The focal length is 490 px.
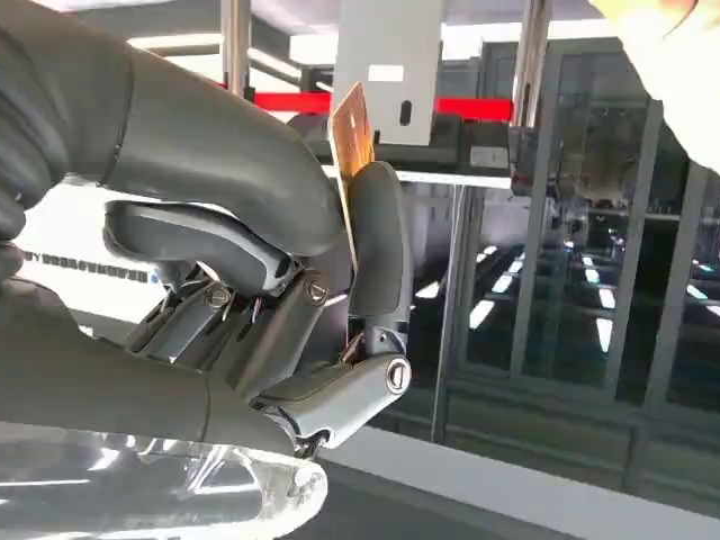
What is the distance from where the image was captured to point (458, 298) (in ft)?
11.432

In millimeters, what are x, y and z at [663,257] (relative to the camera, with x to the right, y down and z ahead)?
(1914, -82, 3061)

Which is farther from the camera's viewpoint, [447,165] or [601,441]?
[601,441]

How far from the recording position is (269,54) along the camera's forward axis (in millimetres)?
3298

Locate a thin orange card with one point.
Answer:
(350, 134)

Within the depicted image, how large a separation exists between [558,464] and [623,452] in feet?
1.371

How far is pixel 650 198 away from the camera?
306.2 cm

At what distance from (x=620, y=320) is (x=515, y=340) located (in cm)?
67.3

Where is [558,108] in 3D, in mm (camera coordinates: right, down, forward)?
(1323, -1078, 3244)

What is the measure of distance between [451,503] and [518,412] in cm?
76.7

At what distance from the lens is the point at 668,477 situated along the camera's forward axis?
10.176ft

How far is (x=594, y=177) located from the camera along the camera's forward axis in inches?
126.40

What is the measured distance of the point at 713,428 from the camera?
9.830 ft

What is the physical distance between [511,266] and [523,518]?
5.505 ft

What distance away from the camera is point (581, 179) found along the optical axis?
323.9 centimetres

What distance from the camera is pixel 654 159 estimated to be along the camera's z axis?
303.4 centimetres

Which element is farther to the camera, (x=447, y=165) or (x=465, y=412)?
(x=465, y=412)

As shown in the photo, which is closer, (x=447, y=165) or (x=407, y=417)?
(x=447, y=165)
